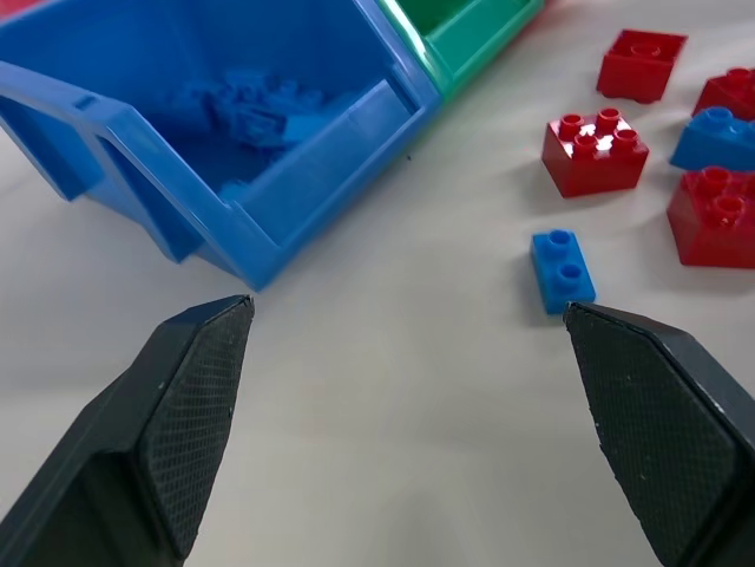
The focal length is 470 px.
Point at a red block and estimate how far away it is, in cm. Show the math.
Location: (638, 65)
Edges: (604, 59), (671, 71)
Apparent span = √((671 - 604)² + (71 - 59)²) = 68 px
Physical span ≈ 3.2 cm
Distance from the camera = focal length × physical span / apparent span = 470 × 3.2 / 68 = 22.1 cm
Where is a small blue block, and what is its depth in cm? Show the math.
Location: (564, 282)
Edges: (537, 276), (585, 264)
Apparent span = √((585 - 537)² + (276 - 264)²) = 49 px
Physical span ≈ 1.6 cm
Distance from the camera = focal length × physical span / apparent span = 470 × 1.6 / 49 = 15.3 cm
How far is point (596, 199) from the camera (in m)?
0.20
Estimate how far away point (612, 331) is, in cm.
8.3
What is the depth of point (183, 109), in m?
0.26
